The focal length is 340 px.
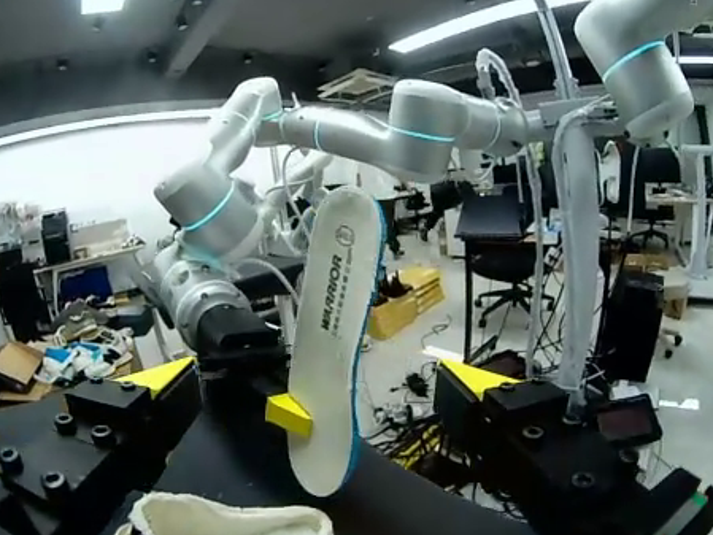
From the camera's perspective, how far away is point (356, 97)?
222.18 inches

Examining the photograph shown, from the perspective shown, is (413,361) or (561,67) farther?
(413,361)

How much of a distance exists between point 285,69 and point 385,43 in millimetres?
1702

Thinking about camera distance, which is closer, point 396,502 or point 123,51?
point 396,502

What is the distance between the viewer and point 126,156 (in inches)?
144.64

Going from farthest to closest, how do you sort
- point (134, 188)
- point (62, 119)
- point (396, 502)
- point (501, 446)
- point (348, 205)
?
point (134, 188) > point (62, 119) > point (396, 502) > point (348, 205) > point (501, 446)

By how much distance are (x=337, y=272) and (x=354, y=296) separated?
22mm

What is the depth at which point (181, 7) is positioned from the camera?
240.5 cm

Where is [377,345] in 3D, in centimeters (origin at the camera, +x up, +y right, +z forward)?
(-53.9, 14.8, 228.5)

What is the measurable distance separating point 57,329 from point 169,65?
3.690 meters

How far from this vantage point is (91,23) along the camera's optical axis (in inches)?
75.94

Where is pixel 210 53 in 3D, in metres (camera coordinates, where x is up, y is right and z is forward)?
(3.127, -2.063, 3.822)

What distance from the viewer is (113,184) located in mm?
3603

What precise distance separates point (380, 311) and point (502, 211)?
44.40 inches

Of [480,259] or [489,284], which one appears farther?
[489,284]

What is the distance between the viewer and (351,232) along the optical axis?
20.5 centimetres

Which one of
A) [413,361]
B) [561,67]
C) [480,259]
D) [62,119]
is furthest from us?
[62,119]

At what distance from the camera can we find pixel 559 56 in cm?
63.4

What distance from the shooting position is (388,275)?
8.456 feet

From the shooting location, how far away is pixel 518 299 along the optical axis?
232.4 cm

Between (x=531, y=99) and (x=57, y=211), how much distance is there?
706.1cm

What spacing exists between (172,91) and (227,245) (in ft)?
14.945

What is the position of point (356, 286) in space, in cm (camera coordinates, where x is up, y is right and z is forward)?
(-1.1, 0.0, 20.3)
